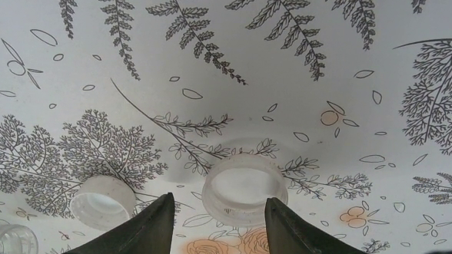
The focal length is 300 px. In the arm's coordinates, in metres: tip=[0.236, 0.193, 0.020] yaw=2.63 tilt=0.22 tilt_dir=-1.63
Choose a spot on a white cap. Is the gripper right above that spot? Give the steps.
White cap: pixel (108, 208)
Going straight down, the gripper lands at: (221, 191)
Error right in the picture ≈ -0.064 m
Error up in the picture ≈ -0.017 m
Picture right, in the arm's axes = (cos(yaw), sin(yaw)) = (cos(2.63), sin(2.63)) = (-0.872, 0.490)
Picture up, in the arm's axes = (-sin(yaw), cos(yaw)) = (-0.490, -0.872)
Move = error right × picture right + error up × picture up = -0.064 × (-0.872, 0.490) + (-0.017) × (-0.490, -0.872) = (0.064, -0.017) m
Target = tip + move = (0.236, 0.193) + (0.064, -0.017) = (0.300, 0.176) m
Distance to move = √(0.064² + (-0.017)²) = 0.066 m
Lined up (within 0.02 m)? 0.066 ≥ 0.02, so no
